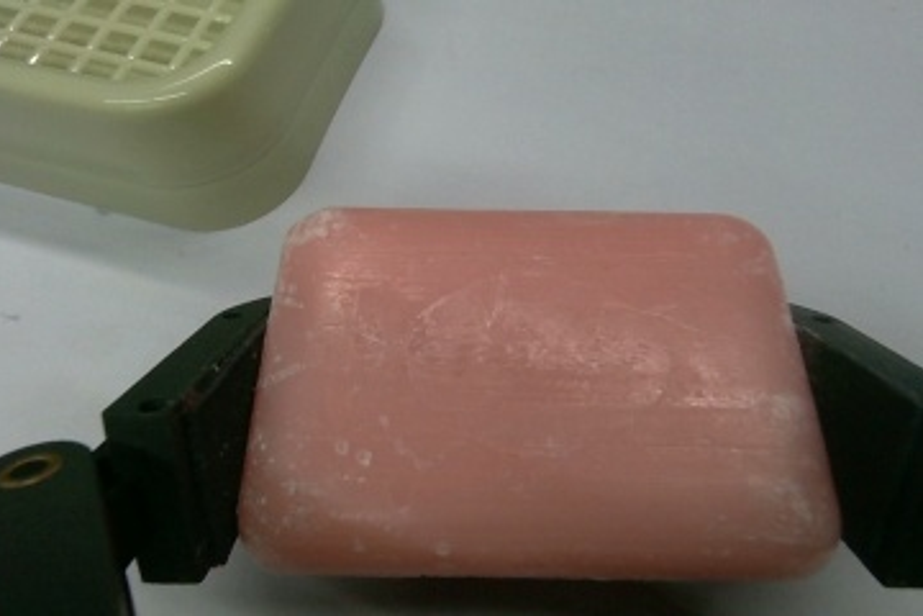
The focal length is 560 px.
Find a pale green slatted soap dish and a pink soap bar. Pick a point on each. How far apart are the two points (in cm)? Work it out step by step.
Pale green slatted soap dish: pixel (144, 109), depth ≈ 9.2 cm
Pink soap bar: pixel (534, 417), depth ≈ 6.8 cm
Offset in the image plane ≈ 7.7 cm
Depth offset = 9.2 - 6.8 = 2.4 cm
Distance = sqrt(offset in the image plane^2 + depth offset^2) = sqrt(7.7^2 + 2.4^2) = 8.1 cm
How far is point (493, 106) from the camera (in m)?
0.133
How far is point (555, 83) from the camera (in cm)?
13.5
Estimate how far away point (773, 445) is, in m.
0.067
